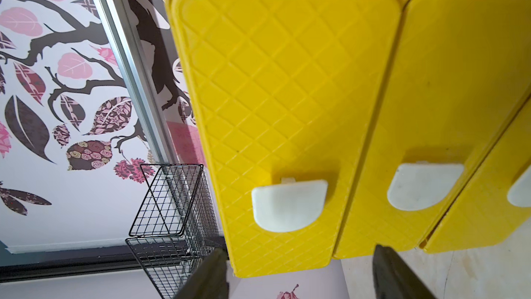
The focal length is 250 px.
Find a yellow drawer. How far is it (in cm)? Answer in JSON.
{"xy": [285, 19], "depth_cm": 7.7}
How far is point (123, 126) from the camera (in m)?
0.512
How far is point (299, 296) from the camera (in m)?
0.688
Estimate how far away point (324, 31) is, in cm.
8.0
